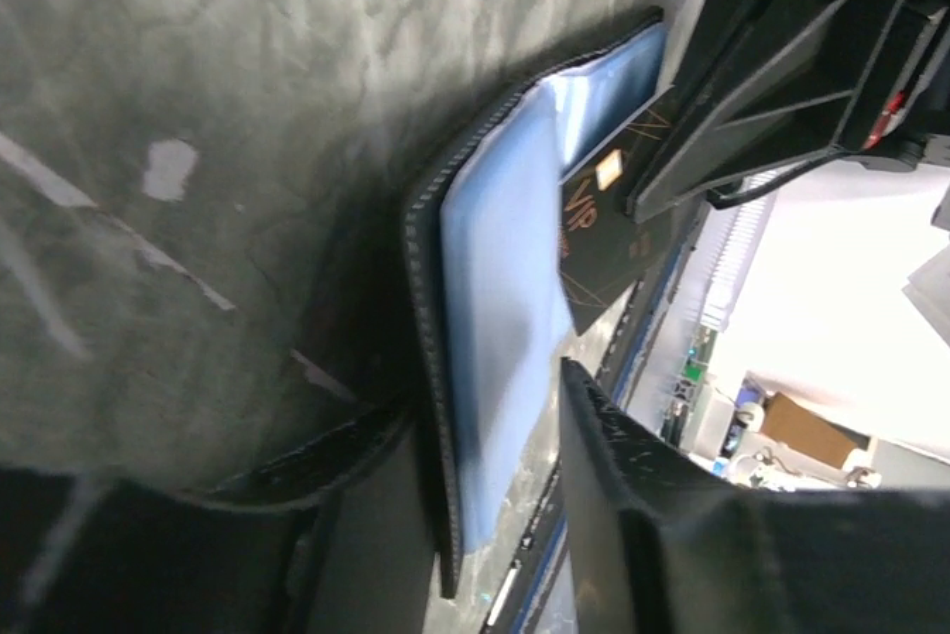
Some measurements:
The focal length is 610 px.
In which direction and by how much should the end effector translate sideways to align with the black credit card at pixel x=606, y=225 in millimeters?
30 right

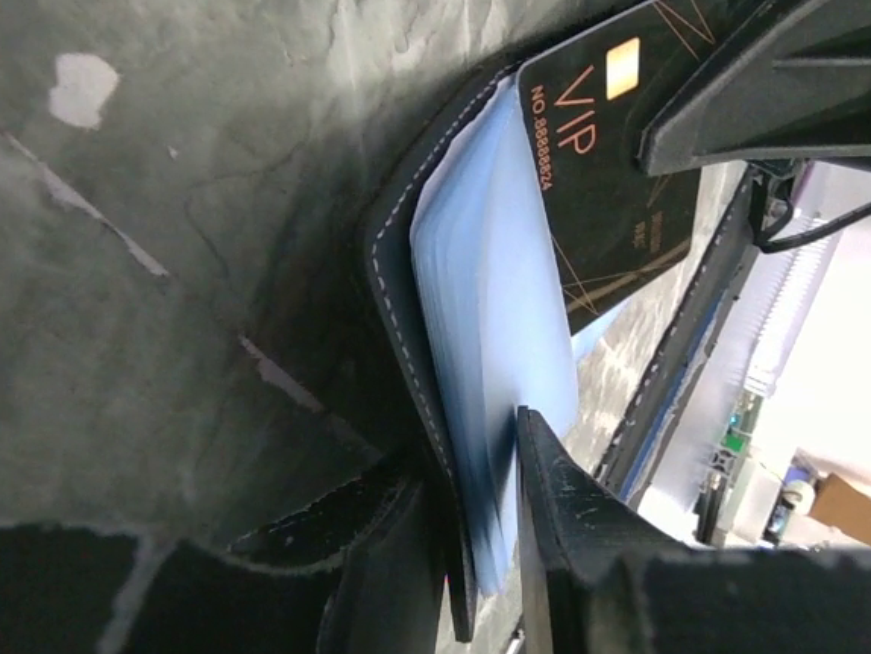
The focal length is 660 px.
In which direction and by how much should the end effector translate sideways to align with the black card at pixel x=621, y=158 in millimeters?
32 right

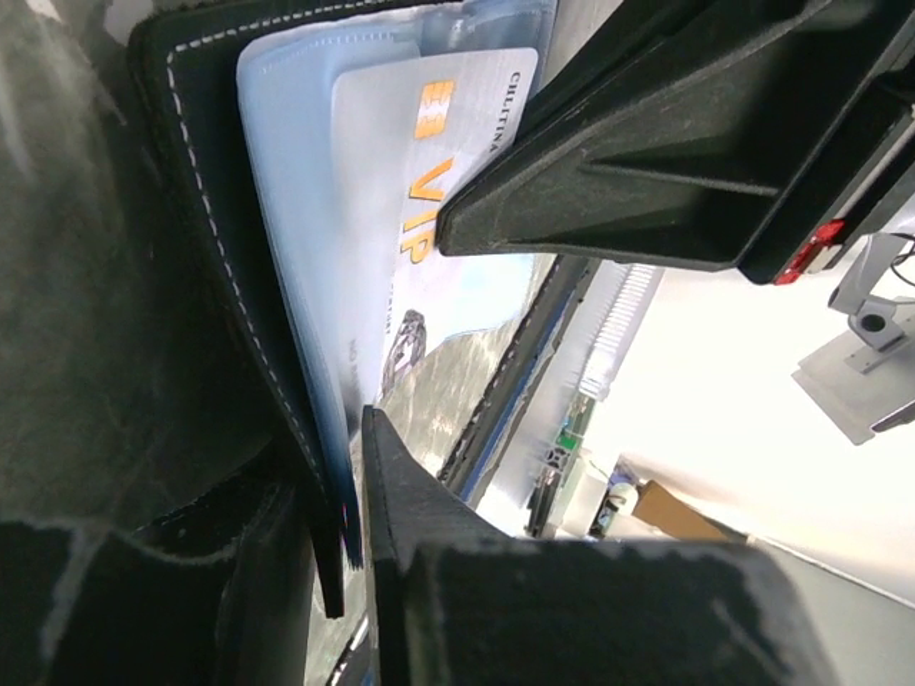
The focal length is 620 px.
In which direction and by how much should the end effector translate sideways to align with the open card holder at pixel x=208, y=243 in millimeters?
15 left

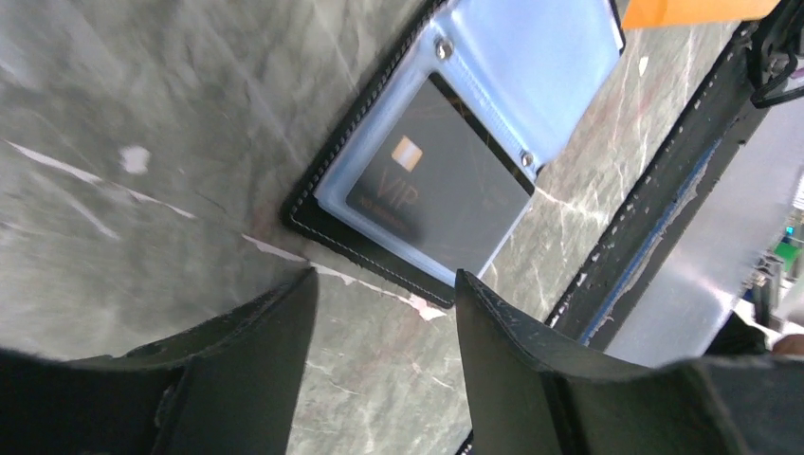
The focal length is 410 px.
In which direction and by how much should the end effector translate sideways to align with the black credit card at pixel x=438, y=186 in millimeters?
20 right

